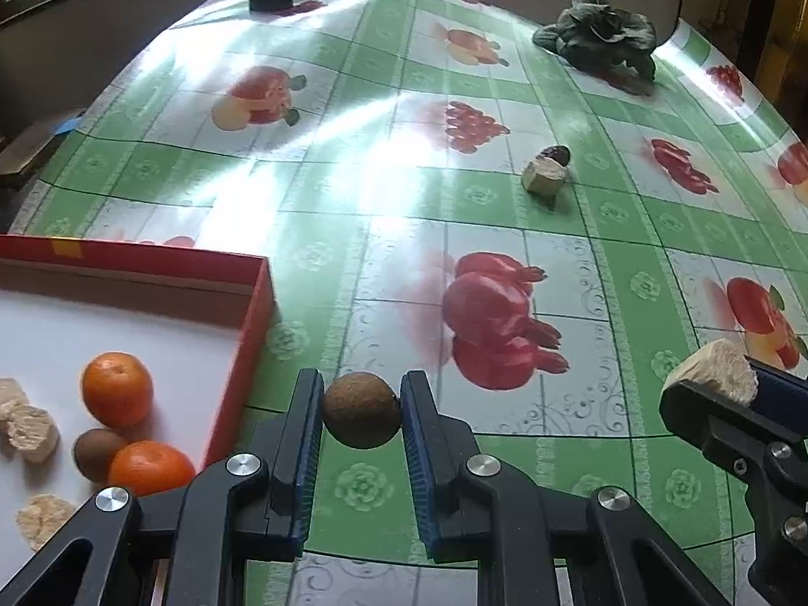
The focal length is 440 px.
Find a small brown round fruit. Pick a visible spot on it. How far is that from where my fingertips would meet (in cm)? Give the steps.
Where the fingertips would meet: pixel (358, 395), depth ≈ 13.1 cm
Small brown round fruit: pixel (363, 420), depth ≈ 10.9 cm
Forward = object depth - fingertip depth = 10.9 - 13.1 = -2.2 cm
Right of the fingertips ≈ 0.1 cm
Down from the fingertips ≈ 0.1 cm
Straight-line distance = sqrt(forward^2 + right^2 + down^2) = sqrt((-2.2)^2 + 0.1^2 + 0.1^2) = 2.2 cm
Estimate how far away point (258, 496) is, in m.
0.076
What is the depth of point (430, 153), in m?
0.318
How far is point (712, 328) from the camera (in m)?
0.202
